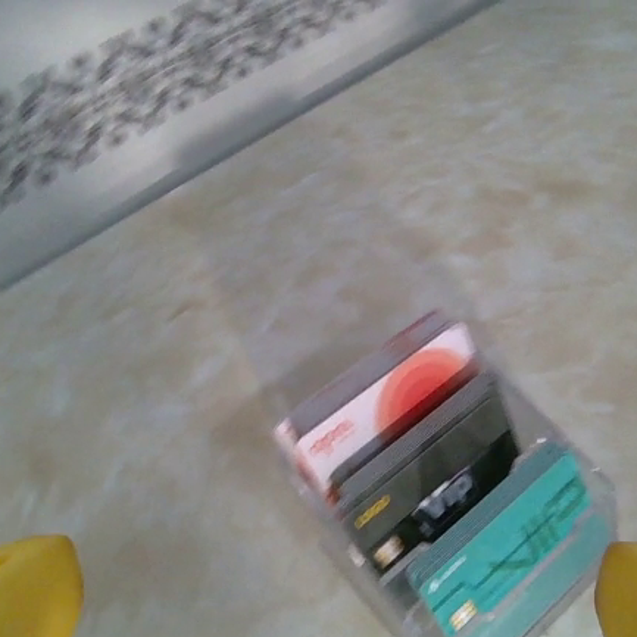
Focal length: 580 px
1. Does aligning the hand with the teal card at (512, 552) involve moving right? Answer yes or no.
yes
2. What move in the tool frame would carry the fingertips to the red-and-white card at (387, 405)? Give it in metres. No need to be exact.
0.02 right; 0.05 down; 0.14 forward
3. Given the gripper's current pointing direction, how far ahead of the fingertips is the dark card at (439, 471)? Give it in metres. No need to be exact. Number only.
0.13
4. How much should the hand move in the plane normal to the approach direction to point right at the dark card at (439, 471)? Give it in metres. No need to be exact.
0.04 right; 0.08 down
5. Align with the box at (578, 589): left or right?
right
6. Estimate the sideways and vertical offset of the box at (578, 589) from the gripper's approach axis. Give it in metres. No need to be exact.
0.11 right; 0.14 down
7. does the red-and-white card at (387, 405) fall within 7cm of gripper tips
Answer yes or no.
no
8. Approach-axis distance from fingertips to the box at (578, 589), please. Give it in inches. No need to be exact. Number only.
5
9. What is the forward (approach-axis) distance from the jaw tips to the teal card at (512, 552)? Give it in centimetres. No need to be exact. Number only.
11
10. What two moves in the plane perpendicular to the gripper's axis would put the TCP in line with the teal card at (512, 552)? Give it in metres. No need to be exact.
0.07 right; 0.10 down
